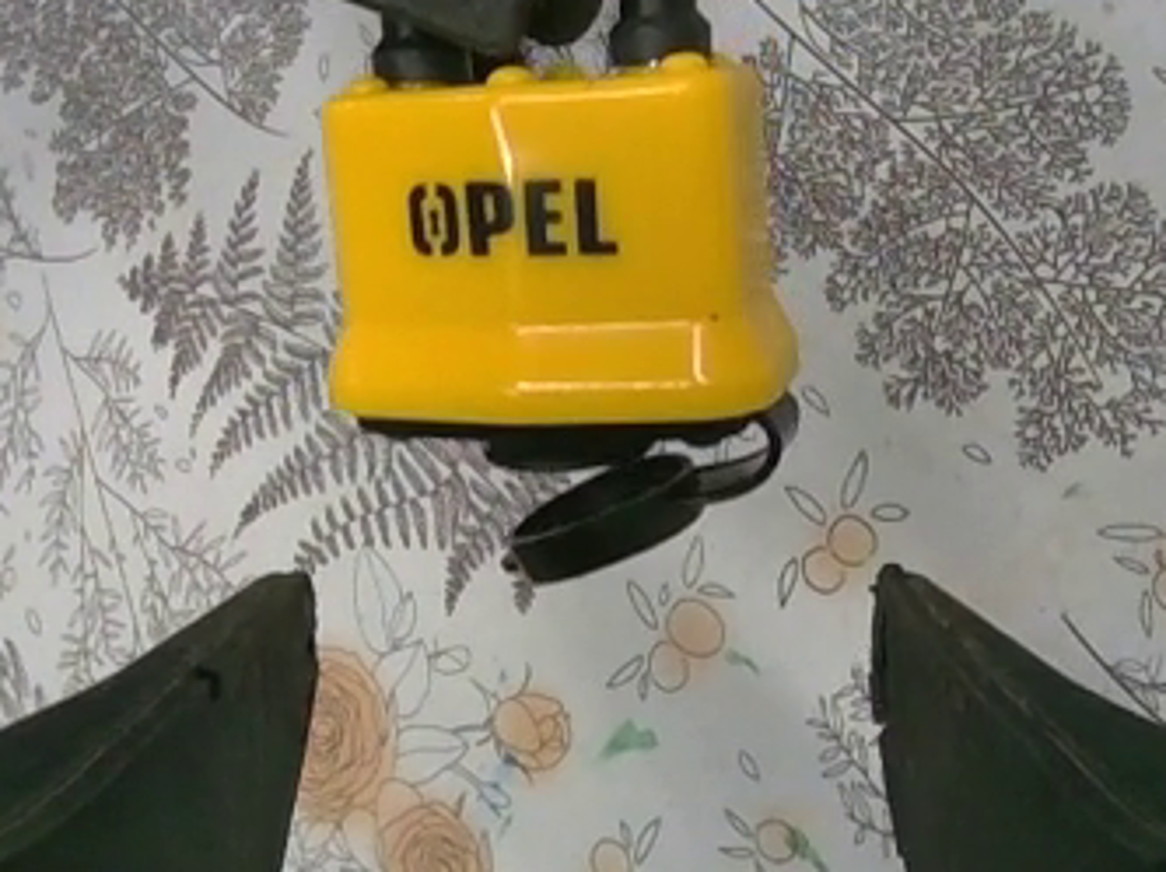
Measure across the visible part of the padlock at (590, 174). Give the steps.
Actual span ≈ 4.4 cm
Edges: (334, 210), (765, 151)
Span in the image = √((765 − 334)² + (210 − 151)²) = 435 px
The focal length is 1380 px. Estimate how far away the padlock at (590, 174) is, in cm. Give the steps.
Distance from the camera = focal length × actual span ÷ span in the image = 1380 × 4.4 ÷ 435 = 14.0 cm
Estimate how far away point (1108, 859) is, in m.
0.08
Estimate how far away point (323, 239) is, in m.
0.33
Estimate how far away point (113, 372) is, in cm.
36.6
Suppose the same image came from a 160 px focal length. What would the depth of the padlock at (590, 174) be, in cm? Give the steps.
Distance from the camera = focal length × actual span ÷ span in the image = 160 × 4.4 ÷ 435 = 1.6 cm
